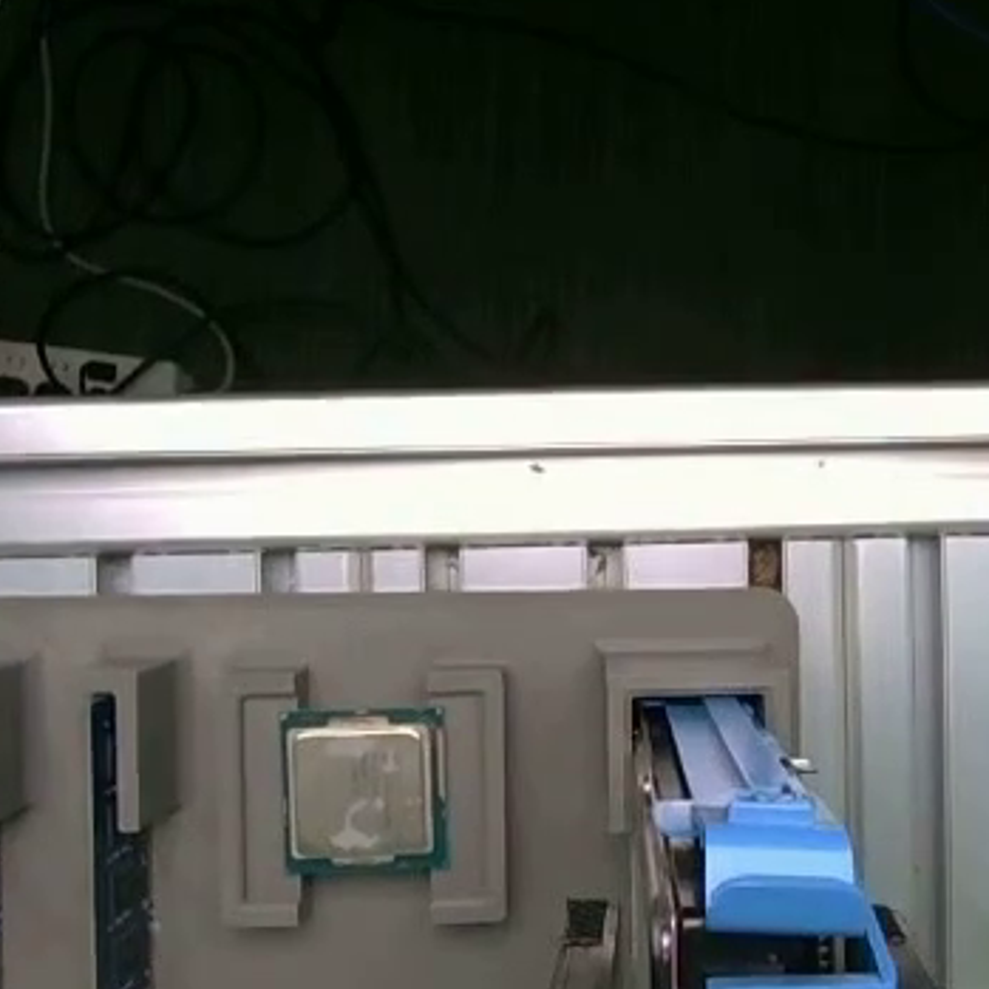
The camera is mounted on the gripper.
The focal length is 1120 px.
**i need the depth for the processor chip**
The camera is 10.0 in from the processor chip.

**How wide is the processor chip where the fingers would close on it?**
It's about 1.4 in across.

